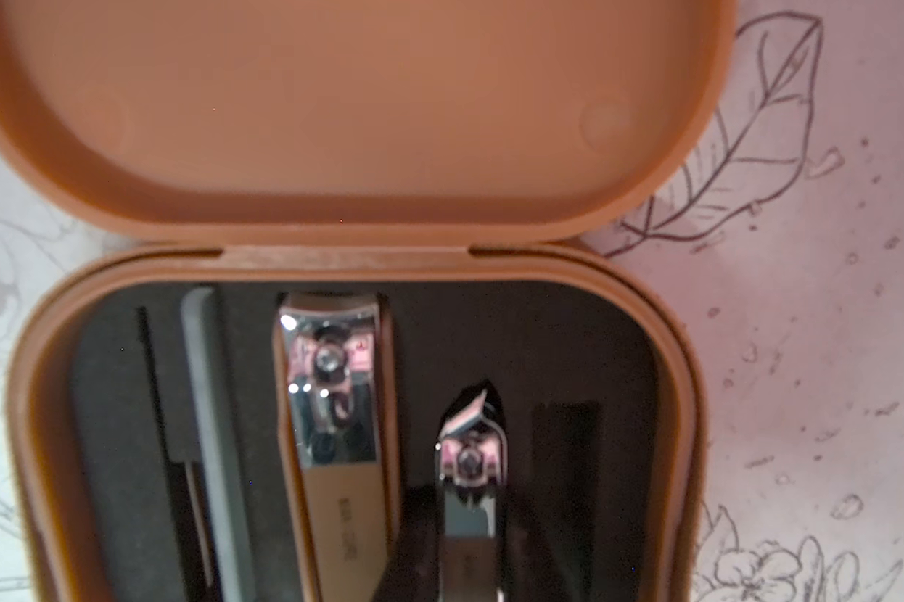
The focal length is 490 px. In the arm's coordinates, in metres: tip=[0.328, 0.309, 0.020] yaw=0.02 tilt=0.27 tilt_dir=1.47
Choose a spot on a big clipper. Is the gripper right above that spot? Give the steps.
Big clipper: pixel (337, 420)
Spot straight below the gripper: (471, 527)
Gap right in the image ≈ -0.022 m
Gap up in the image ≈ 0.026 m
Image right, in the arm's axes = (cos(yaw), sin(yaw)) = (cos(0.02), sin(0.02)) = (1.000, 0.020)
Image up, in the arm's axes = (-sin(yaw), cos(yaw)) = (-0.020, 1.000)
Move = gap right × image right + gap up × image up = -0.022 × (1.000, 0.020) + 0.026 × (-0.020, 1.000) = (-0.023, 0.026) m
Goal = tip + move = (0.328, 0.309) + (-0.023, 0.026) = (0.305, 0.335) m
Length of the move = √((-0.023)² + 0.026²) = 0.035 m
Lined up (within 0.02 m)? 0.035 ≥ 0.02, so no
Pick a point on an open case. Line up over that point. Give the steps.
Open case: pixel (676, 427)
Spot straight below the gripper: (471, 527)
Gap right in the image ≈ 0.034 m
Gap up in the image ≈ 0.023 m
Image right, in the arm's axes = (cos(yaw), sin(yaw)) = (cos(0.02), sin(0.02)) = (1.000, 0.020)
Image up, in the arm's axes = (-sin(yaw), cos(yaw)) = (-0.020, 1.000)
Move = gap right × image right + gap up × image up = 0.034 × (1.000, 0.020) + 0.023 × (-0.020, 1.000) = (0.034, 0.024) m
Goal = tip + move = (0.328, 0.309) + (0.034, 0.024) = (0.362, 0.333) m
Length of the move = √(0.034² + 0.024²) = 0.042 m
Lined up before the move (within 0.02 m)? 0.042 ≥ 0.02, so no
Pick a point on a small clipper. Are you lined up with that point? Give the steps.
Small clipper: pixel (466, 465)
Spot straight below the gripper: (471, 527)
Gap right in the image ≈ -0.002 m
Gap up in the image ≈ 0.018 m
Image right, in the arm's axes = (cos(yaw), sin(yaw)) = (cos(0.02), sin(0.02)) = (1.000, 0.020)
Image up, in the arm's axes = (-sin(yaw), cos(yaw)) = (-0.020, 1.000)
Move = gap right × image right + gap up × image up = -0.002 × (1.000, 0.020) + 0.018 × (-0.020, 1.000) = (-0.002, 0.018) m
Goal = tip + move = (0.328, 0.309) + (-0.002, 0.018) = (0.326, 0.327) m
Length of the move = √((-0.002)² + 0.018²) = 0.018 m
Lined up (within 0.02 m)? 0.018 < 0.02, so yes
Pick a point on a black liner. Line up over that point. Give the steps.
Black liner: pixel (122, 427)
Spot straight below the gripper: (471, 527)
Gap right in the image ≈ -0.060 m
Gap up in the image ≈ 0.024 m
Image right, in the arm's axes = (cos(yaw), sin(yaw)) = (cos(0.02), sin(0.02)) = (1.000, 0.020)
Image up, in the arm's axes = (-sin(yaw), cos(yaw)) = (-0.020, 1.000)
Move = gap right × image right + gap up × image up = -0.060 × (1.000, 0.020) + 0.024 × (-0.020, 1.000) = (-0.060, 0.023) m
Goal = tip + move = (0.328, 0.309) + (-0.060, 0.023) = (0.268, 0.332) m
Length of the move = √((-0.060)² + 0.023²) = 0.064 m
Lined up before the move (within 0.02 m)? 0.064 ≥ 0.02, so no
